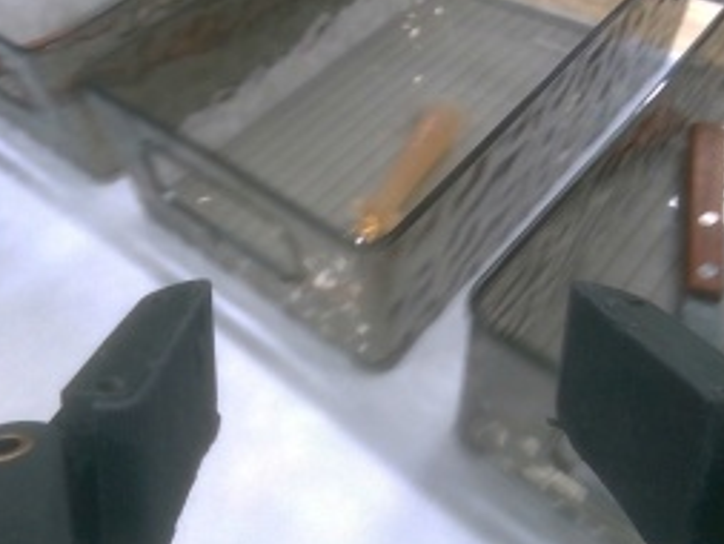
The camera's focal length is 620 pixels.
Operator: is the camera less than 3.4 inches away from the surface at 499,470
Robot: No
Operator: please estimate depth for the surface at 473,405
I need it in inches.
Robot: About 7.7 inches
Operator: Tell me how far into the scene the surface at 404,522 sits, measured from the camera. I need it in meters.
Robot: About 0.204 meters
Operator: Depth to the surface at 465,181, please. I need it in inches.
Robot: About 7.9 inches
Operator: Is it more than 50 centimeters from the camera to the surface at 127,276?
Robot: No
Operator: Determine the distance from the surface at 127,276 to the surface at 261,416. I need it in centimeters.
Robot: About 9.7 centimeters
